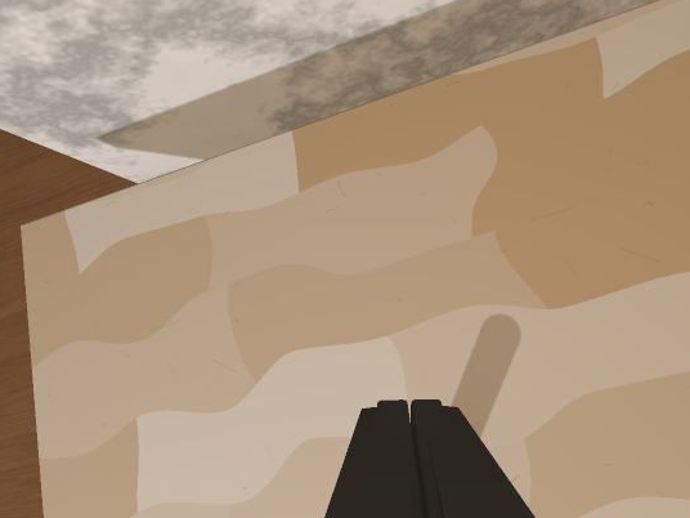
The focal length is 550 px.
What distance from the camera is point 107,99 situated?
0.481m

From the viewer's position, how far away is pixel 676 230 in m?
0.318

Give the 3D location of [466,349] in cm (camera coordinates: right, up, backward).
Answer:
(7.7, -5.7, -34.6)

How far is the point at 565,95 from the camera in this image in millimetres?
347

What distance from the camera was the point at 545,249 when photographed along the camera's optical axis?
1.114 ft

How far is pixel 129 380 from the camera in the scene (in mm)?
417

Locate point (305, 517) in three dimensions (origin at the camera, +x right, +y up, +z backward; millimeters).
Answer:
(-25, -166, -364)

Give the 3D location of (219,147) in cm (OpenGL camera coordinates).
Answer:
(-14.2, 12.7, -61.8)

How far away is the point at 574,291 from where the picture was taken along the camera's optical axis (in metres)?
0.331

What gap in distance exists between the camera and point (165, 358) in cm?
41.1

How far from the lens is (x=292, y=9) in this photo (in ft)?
1.361

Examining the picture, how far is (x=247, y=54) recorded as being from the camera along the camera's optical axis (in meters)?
0.459

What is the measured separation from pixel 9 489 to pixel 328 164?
3.911 ft

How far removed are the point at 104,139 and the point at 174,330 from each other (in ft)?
0.807
